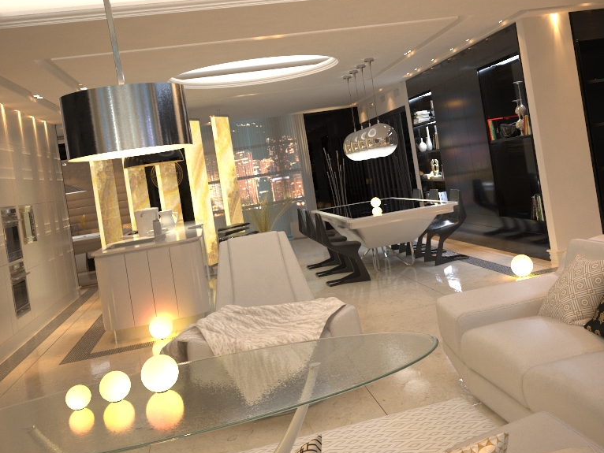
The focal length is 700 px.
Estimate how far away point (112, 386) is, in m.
2.710
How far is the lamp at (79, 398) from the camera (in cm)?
273.5
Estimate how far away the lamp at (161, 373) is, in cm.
281.0
